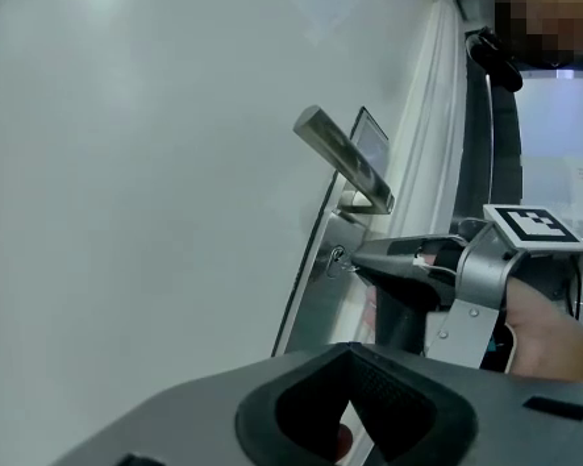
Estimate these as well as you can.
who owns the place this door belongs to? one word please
unknown
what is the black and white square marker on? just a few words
on the hand-held gripper device
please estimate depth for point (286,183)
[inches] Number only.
7.9
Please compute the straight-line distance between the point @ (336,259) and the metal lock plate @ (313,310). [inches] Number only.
2.5
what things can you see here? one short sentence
there's a pale door with a metal handle and lock plate, a hand-held gripper with a black and white marker, and part of someone's arm.
